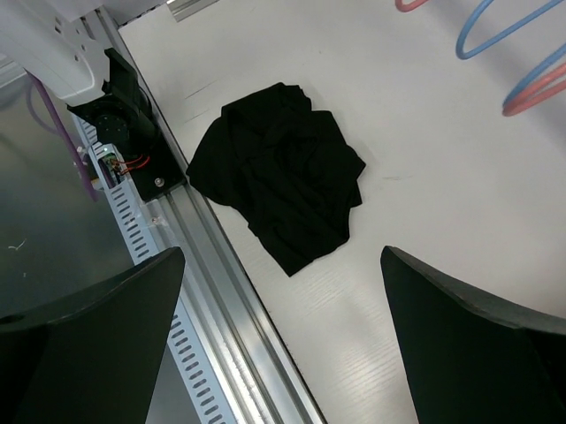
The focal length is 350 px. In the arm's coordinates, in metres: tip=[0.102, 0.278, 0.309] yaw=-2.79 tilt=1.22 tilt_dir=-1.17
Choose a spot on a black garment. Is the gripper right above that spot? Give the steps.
Black garment: at (274, 159)
Spot straight below the gripper: (314, 308)
Offset right in the picture ≈ -0.040 m
Offset up in the picture ≈ 0.171 m
Picture right, in the arm's axes = (cos(yaw), sin(yaw)) = (cos(-2.79), sin(-2.79)) = (-0.939, -0.344)
Picture up, in the arm's axes = (-sin(yaw), cos(yaw)) = (0.344, -0.939)
Move = offset right * picture right + offset up * picture up = -0.040 * (-0.939, -0.344) + 0.171 * (0.344, -0.939) = (0.096, -0.147) m
New position = tip + move = (0.102, 0.278) + (0.096, -0.147) = (0.198, 0.131) m
Distance to move = sqrt(0.096^2 + (-0.147)^2) = 0.176 m
Lined up (within 0.02 m)? 0.176 >= 0.02, so no
